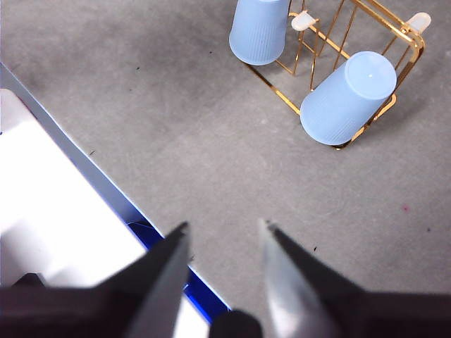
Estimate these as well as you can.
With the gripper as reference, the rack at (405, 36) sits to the right.
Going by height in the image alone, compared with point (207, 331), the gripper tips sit higher.
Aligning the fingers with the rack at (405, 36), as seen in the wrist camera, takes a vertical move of 80 millimeters up.
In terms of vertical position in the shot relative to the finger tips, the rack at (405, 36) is further up.
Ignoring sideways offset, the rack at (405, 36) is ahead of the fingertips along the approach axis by 242 millimeters.
